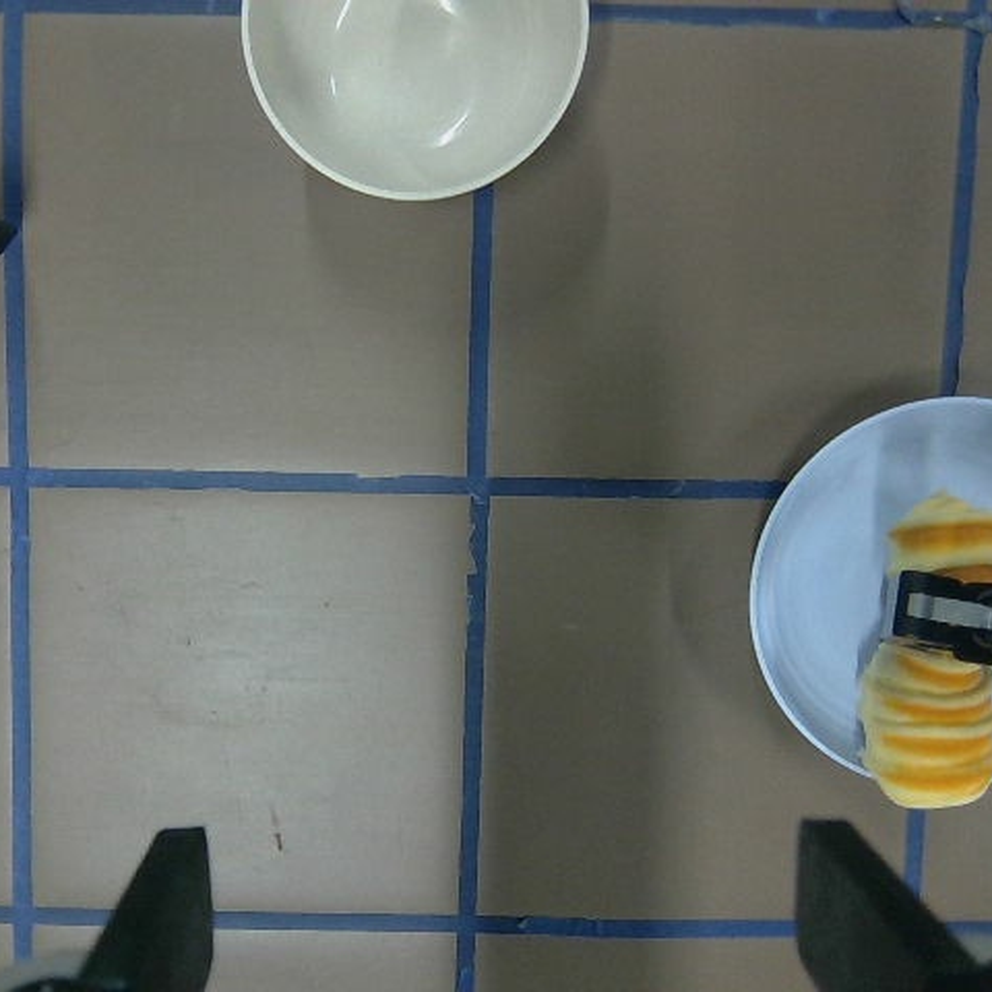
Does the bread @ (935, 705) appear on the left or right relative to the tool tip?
right
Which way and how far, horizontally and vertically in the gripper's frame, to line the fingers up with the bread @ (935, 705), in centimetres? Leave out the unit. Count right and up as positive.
(22.8, -7.3)
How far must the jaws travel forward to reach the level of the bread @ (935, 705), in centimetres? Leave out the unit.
28.9
